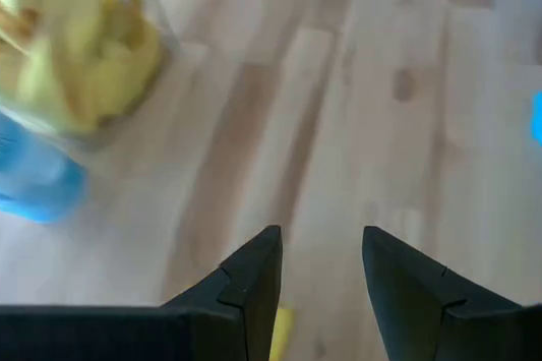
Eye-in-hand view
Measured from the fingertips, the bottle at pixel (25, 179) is 0.23m away.
